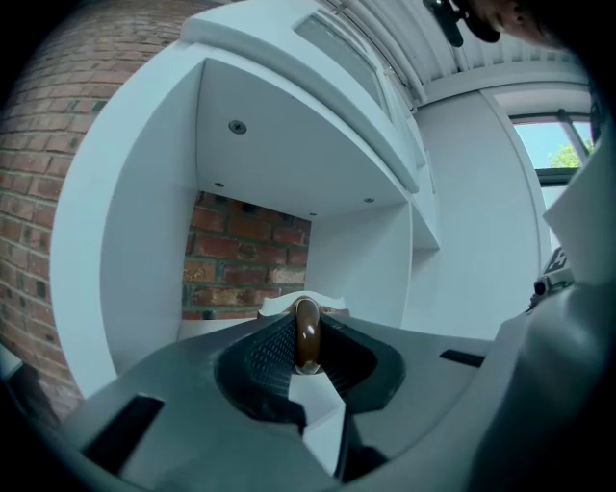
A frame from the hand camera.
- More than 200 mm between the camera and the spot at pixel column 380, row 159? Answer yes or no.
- no
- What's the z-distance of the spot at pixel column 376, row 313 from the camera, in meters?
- 0.197 m
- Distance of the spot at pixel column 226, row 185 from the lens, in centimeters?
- 19.8 cm
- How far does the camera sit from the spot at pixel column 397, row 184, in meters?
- 0.156 m
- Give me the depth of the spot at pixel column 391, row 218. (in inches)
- 7.9 in
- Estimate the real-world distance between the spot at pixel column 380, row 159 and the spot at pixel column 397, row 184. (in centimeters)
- 4.8 cm
